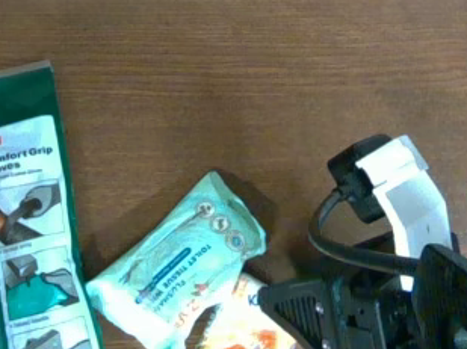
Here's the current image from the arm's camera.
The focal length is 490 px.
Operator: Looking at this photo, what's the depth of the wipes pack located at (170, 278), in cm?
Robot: 31.8 cm.
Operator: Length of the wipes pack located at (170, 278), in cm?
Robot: 11.4 cm.
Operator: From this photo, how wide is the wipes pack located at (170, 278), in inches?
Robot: 2.4 in.
